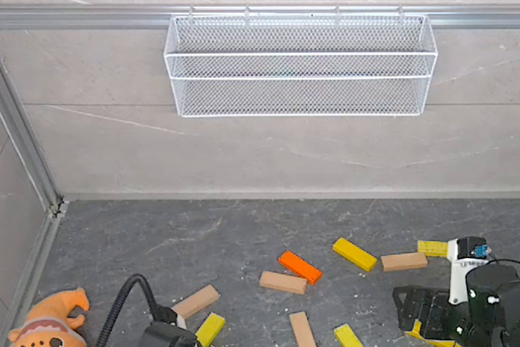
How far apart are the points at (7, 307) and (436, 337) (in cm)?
83.5
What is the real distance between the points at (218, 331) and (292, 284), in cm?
17.3
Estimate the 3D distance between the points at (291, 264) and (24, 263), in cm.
57.6
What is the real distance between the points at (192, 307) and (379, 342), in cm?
35.3
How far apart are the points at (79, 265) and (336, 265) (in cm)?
51.9
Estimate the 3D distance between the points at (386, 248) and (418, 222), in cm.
11.1
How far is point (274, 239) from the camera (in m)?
1.162
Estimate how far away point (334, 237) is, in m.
1.161
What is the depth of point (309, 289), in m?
1.076
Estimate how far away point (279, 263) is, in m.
1.115
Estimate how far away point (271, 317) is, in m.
1.038
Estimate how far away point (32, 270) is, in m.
1.169
